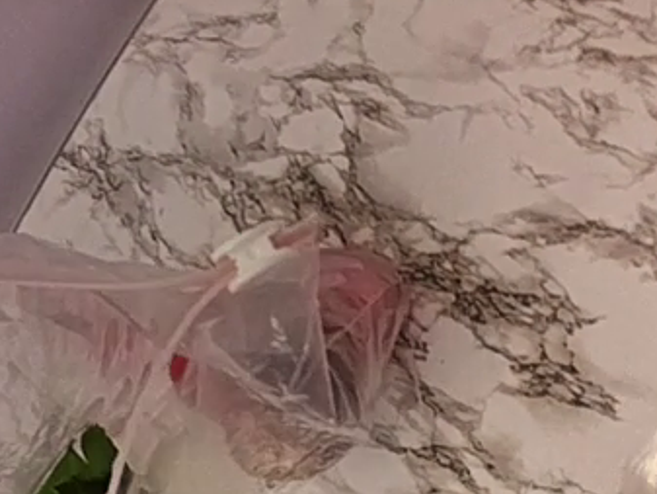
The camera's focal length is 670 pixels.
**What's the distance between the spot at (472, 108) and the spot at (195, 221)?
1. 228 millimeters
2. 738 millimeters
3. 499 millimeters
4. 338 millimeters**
1

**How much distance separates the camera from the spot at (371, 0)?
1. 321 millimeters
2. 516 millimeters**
2

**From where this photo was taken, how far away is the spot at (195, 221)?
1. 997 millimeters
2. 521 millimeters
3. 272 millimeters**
2

